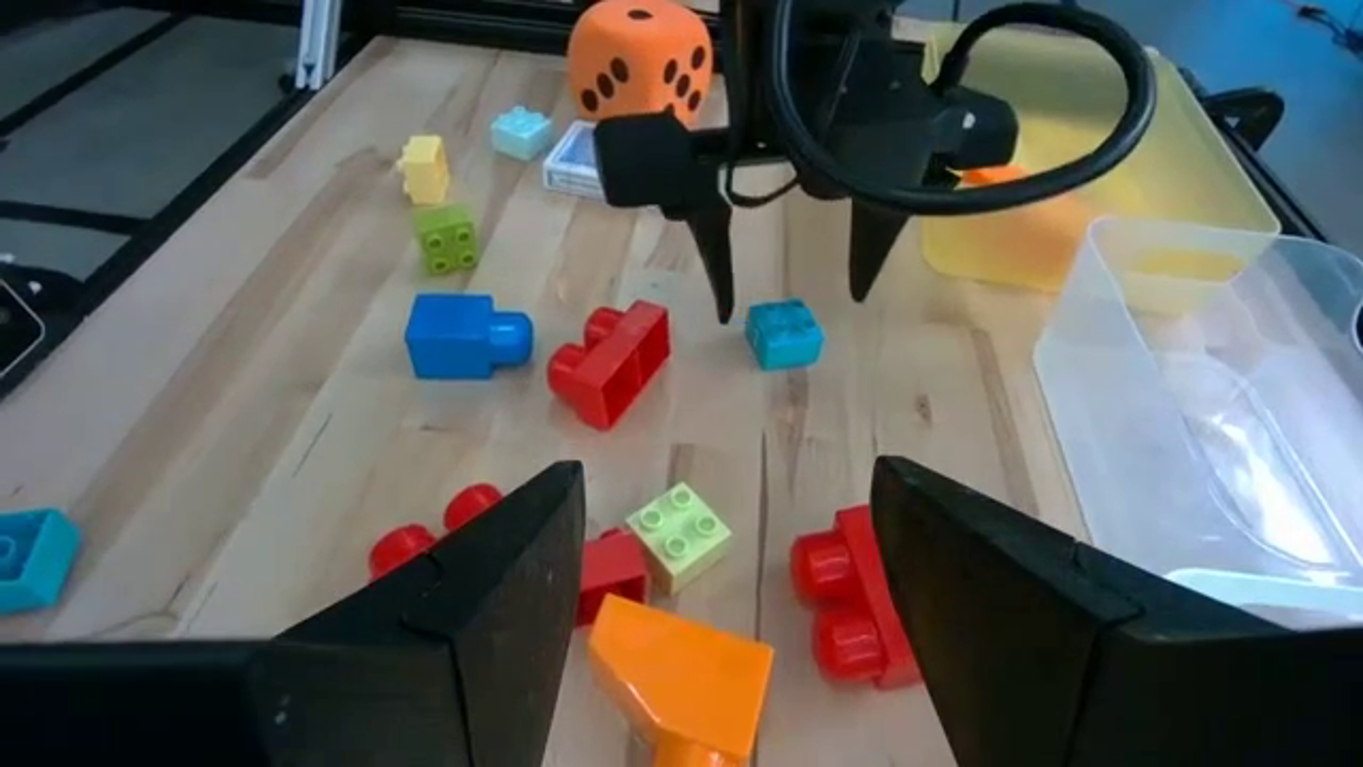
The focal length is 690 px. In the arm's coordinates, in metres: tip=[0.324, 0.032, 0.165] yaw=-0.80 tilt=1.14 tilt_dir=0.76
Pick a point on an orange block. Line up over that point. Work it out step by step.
Orange block: pixel (682, 674)
Where the gripper would land: below the image
Offset right in the image ≈ -0.006 m
Offset up in the image ≈ 0.028 m
Image right, in the arm's axes = (cos(yaw), sin(yaw)) = (cos(-0.80), sin(-0.80)) = (0.697, -0.717)
Image up, in the arm's axes = (-sin(yaw), cos(yaw)) = (0.717, 0.697)
Move = offset right · image right + offset up · image up = -0.006 · (0.697, -0.717) + 0.028 · (0.717, 0.697) = (0.016, 0.024) m
New position = tip + move = (0.324, 0.032) + (0.016, 0.024) = (0.340, 0.056) m
Length of the move = √(0.016² + 0.024²) = 0.029 m
Lined up before moving (within 0.02 m)? 0.029 ≥ 0.02, so no
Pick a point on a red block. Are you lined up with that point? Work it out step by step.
Red block: pixel (608, 358)
Where the gripper would land: below the image
Offset right in the image ≈ -0.040 m
Offset up in the image ≈ 0.173 m
Image right, in the arm's axes = (cos(yaw), sin(yaw)) = (cos(-0.80), sin(-0.80)) = (0.697, -0.717)
Image up, in the arm's axes = (-sin(yaw), cos(yaw)) = (0.717, 0.697)
Move = offset right · image right + offset up · image up = -0.040 · (0.697, -0.717) + 0.173 · (0.717, 0.697) = (0.096, 0.149) m
New position = tip + move = (0.324, 0.032) + (0.096, 0.149) = (0.420, 0.181) m
Length of the move = √(0.096² + 0.149²) = 0.177 m
Lined up (within 0.02 m)? 0.177 ≥ 0.02, so no
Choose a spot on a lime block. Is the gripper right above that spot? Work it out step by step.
Lime block: pixel (678, 531)
Where the gripper would land: below the image
Offset right in the image ≈ -0.006 m
Offset up in the image ≈ 0.090 m
Image right, in the arm's axes = (cos(yaw), sin(yaw)) = (cos(-0.80), sin(-0.80)) = (0.697, -0.717)
Image up, in the arm's axes = (-sin(yaw), cos(yaw)) = (0.717, 0.697)
Move = offset right · image right + offset up · image up = -0.006 · (0.697, -0.717) + 0.090 · (0.717, 0.697) = (0.060, 0.067) m
New position = tip + move = (0.324, 0.032) + (0.060, 0.067) = (0.384, 0.099) m
Length of the move = √(0.060² + 0.067²) = 0.090 m
Lined up (within 0.02 m)? 0.090 ≥ 0.02, so no
